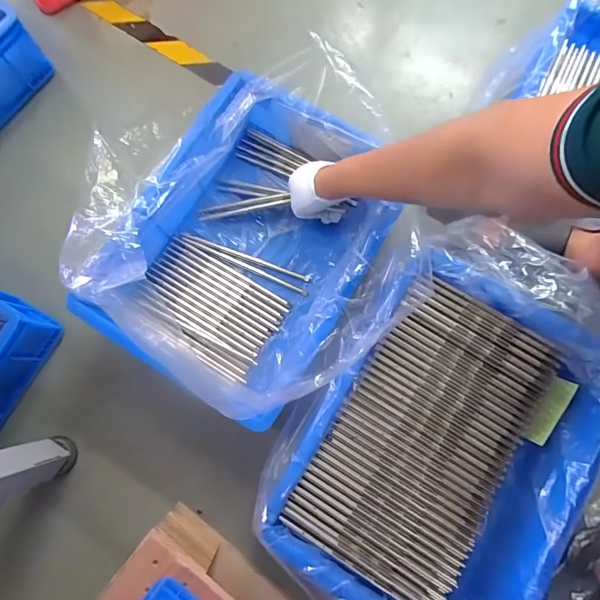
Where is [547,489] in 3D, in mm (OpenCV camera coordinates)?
(300, 229, 473)

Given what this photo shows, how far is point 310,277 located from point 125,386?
1.179 feet

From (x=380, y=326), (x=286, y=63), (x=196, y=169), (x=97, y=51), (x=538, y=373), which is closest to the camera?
(x=380, y=326)

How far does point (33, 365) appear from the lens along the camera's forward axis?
1.908 ft

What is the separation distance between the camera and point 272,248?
0.616 meters

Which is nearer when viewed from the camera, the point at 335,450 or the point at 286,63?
the point at 335,450

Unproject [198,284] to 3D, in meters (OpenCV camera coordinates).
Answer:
(-0.156, -0.024, 0.601)

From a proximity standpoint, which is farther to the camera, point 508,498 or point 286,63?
point 286,63

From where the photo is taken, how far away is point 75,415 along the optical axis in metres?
0.594

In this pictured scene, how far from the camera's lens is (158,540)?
1.444ft

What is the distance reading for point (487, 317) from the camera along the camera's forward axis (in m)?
0.504

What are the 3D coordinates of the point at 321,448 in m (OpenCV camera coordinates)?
(0.027, 0.185, 0.487)

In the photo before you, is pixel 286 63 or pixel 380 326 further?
pixel 286 63

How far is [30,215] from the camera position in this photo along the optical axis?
2.256 ft

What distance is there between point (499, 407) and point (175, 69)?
764 mm

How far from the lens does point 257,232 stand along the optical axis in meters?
0.619

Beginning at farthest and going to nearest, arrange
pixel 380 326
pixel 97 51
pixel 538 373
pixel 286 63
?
1. pixel 286 63
2. pixel 97 51
3. pixel 538 373
4. pixel 380 326

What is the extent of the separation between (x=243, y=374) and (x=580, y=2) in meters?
0.712

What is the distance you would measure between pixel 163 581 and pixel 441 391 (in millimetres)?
385

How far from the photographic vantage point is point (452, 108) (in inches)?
26.85

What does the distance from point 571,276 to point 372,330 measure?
0.257m

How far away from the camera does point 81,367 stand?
631 millimetres

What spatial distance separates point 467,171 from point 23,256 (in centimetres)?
71.4
